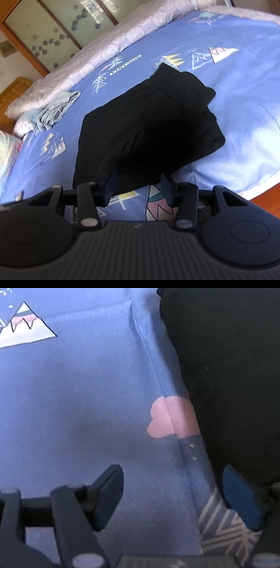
- What's the range from the camera to the blue bedsheet at pixel [56, 381], in meters? Number only.
= 0.30
- Need depth of pixel [2, 345] from the camera. I need it in meters. Number only.
= 0.35
- For pixel [95, 417] and pixel [220, 447], how much farther from the camera is the first, in meters? Number only.
= 0.05
- How far from the blue bedsheet at pixel [56, 381] is pixel [53, 336], in meters? Number only.
= 0.08
